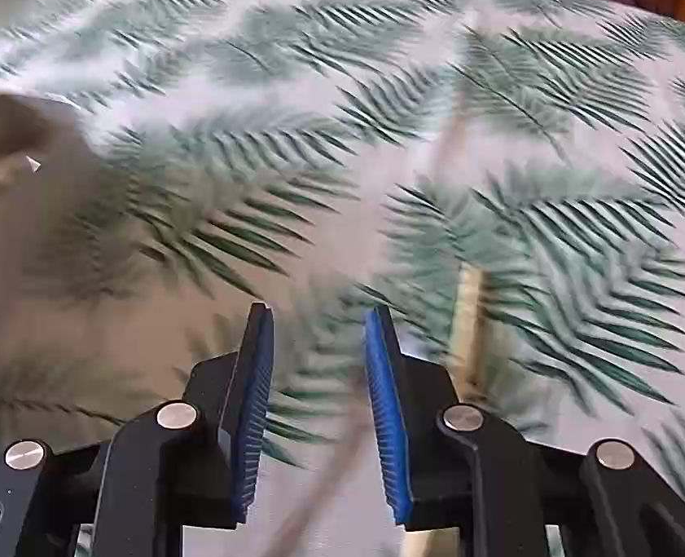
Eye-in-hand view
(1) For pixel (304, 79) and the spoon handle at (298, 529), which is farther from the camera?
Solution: pixel (304, 79)
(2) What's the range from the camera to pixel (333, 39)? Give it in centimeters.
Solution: 39.3 cm
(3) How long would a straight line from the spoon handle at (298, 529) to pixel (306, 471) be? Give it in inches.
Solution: 1.0 in
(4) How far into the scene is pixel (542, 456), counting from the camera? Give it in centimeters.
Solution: 7.4 cm
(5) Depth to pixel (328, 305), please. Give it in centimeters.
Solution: 23.9 cm
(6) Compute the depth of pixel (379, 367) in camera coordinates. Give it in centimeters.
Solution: 10.3 cm
